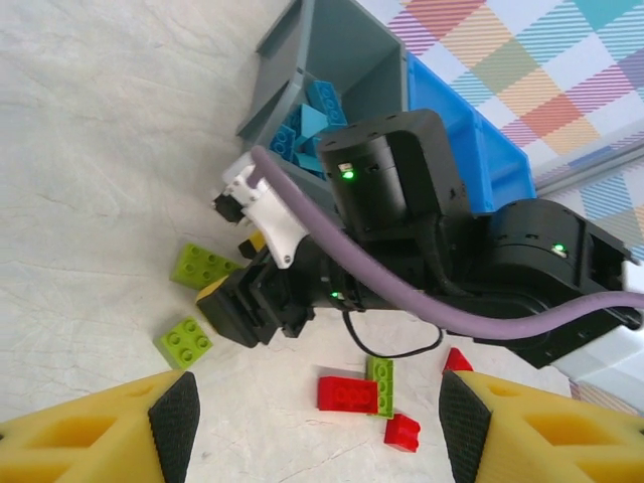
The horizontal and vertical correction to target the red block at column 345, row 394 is 3 cm right and 23 cm down.
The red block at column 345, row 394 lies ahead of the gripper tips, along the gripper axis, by 22 cm.
